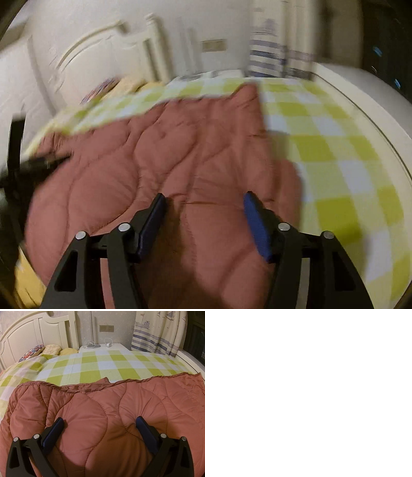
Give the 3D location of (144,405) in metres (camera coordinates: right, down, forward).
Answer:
(0.066, 0.018, 0.123)

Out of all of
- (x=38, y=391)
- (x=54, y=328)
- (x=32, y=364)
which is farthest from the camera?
(x=54, y=328)

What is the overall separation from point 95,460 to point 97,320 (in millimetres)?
1128

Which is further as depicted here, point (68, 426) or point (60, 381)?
point (60, 381)

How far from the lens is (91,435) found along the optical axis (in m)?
0.090

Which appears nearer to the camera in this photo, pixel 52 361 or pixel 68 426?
pixel 68 426

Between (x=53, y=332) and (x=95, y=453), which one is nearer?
(x=95, y=453)

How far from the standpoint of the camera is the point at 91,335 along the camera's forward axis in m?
0.853

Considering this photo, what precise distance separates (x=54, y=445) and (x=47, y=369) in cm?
30.0

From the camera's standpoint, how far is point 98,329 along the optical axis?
0.817 m

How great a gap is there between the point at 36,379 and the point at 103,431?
0.966ft

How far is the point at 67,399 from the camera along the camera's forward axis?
133 mm

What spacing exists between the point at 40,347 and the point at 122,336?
3.175ft

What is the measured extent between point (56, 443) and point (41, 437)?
26mm

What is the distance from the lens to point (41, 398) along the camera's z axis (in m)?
0.119

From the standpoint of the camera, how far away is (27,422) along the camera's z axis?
88 millimetres

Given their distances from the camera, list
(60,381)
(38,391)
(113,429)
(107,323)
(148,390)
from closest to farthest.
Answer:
(113,429), (38,391), (148,390), (60,381), (107,323)

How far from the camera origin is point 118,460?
74mm

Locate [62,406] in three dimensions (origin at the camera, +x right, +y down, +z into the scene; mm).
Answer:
(-62, 20, 124)

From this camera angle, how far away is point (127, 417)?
4.42 inches

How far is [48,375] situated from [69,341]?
0.851m

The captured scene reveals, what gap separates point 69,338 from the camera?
81.9 cm

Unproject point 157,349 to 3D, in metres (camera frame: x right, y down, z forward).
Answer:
(0.494, -0.398, 0.580)
